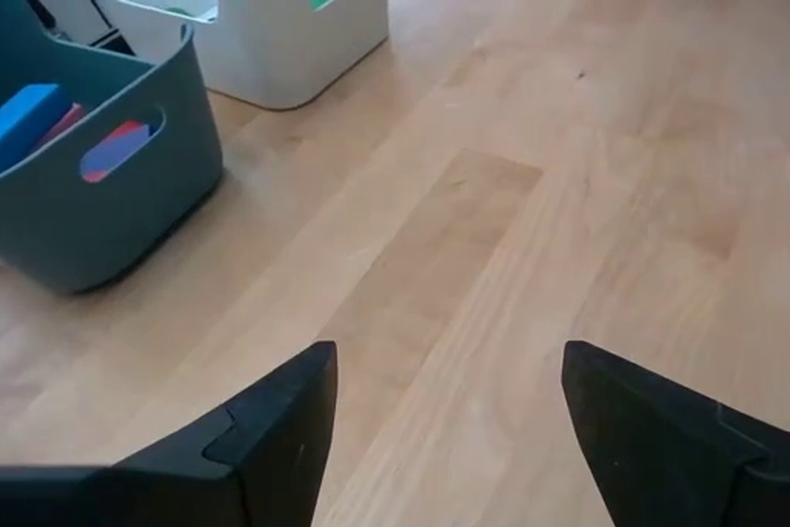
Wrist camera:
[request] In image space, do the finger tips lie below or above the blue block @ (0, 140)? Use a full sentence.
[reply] The finger tips appear below the blue block @ (0, 140) in the frame.
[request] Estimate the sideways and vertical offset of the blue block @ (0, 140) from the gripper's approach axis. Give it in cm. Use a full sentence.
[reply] To center the blue block @ (0, 140) on the tool axis, the gripper moves 22.2 cm to the left and 3.7 cm up.
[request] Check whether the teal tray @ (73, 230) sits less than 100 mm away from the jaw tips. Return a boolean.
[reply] false
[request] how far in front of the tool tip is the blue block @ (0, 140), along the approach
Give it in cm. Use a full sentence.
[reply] The approach depth from the fingertips to the blue block @ (0, 140) is about 17.4 cm.
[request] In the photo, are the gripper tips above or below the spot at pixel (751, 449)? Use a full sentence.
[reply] In the photo, the gripper tips are above the spot at pixel (751, 449).
